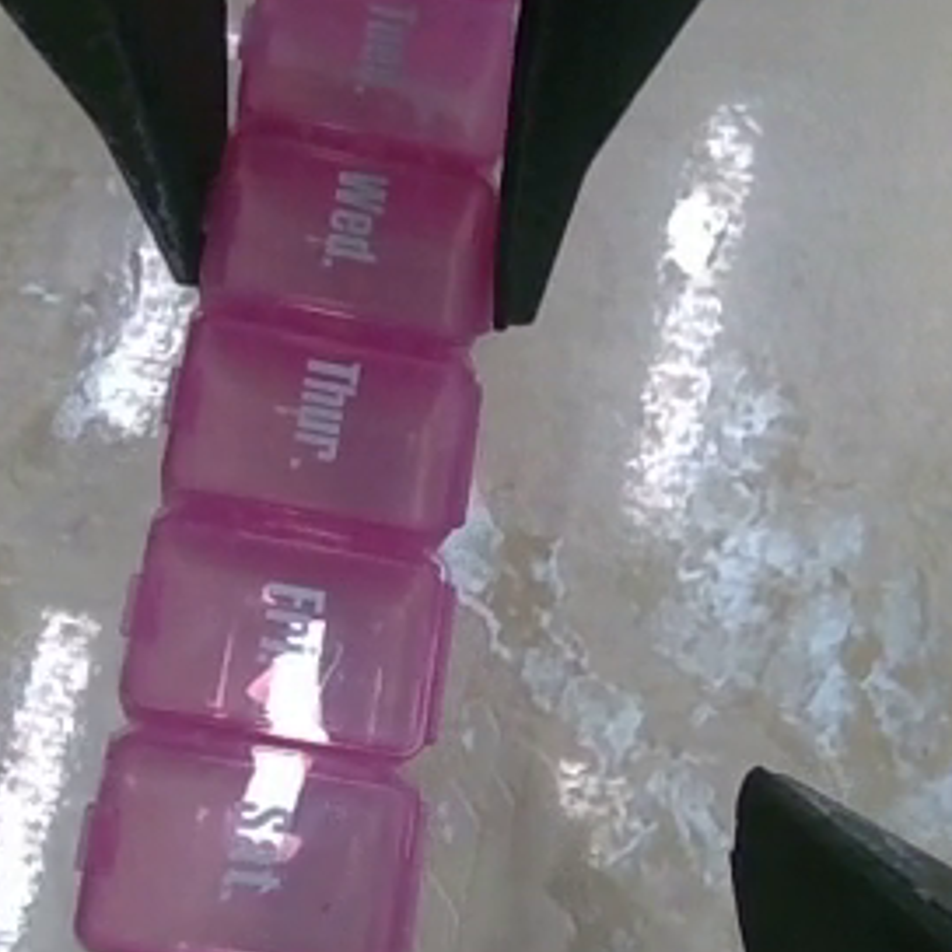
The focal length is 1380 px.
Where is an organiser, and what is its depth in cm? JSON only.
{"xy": [250, 848], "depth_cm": 16.3}
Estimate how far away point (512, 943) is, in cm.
23.6
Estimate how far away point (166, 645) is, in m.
0.169
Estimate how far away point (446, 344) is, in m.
0.185
